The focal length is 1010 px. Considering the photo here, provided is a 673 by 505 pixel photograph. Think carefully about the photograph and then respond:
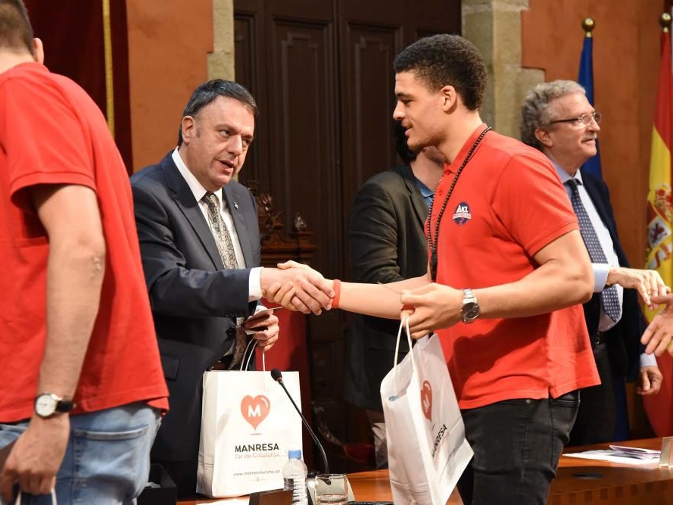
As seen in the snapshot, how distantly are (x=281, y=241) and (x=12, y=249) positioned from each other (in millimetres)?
2481

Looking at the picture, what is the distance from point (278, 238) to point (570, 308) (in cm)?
199

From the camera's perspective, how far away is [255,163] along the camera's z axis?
4.34 m

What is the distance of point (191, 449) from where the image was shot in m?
2.74

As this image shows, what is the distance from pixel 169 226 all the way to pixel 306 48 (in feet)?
6.33

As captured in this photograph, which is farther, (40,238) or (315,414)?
(315,414)

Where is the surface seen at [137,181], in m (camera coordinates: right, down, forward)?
(-0.56, -0.20, 2.86)

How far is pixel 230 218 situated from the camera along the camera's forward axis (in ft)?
10.0

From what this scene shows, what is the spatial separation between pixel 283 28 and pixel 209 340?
6.84ft

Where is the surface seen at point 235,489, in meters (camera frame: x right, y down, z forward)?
(-0.26, 0.61, 2.62)

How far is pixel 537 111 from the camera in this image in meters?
3.76

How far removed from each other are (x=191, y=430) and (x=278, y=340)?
3.17ft

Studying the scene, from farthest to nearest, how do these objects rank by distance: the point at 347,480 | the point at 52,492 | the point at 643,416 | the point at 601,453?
the point at 643,416 → the point at 601,453 → the point at 347,480 → the point at 52,492

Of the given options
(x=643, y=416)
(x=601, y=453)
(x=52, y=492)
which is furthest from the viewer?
(x=643, y=416)

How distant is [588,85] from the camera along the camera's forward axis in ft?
16.0

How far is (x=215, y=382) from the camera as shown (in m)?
2.61

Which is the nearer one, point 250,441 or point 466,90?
point 466,90

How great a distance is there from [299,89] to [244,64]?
0.91 feet

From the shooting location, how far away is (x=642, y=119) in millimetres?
5339

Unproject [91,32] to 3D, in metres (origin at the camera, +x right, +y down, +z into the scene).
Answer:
(-0.89, -0.80, 3.70)

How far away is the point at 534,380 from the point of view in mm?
1936

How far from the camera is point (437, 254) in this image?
7.04ft

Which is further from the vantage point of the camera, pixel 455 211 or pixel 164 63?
pixel 164 63
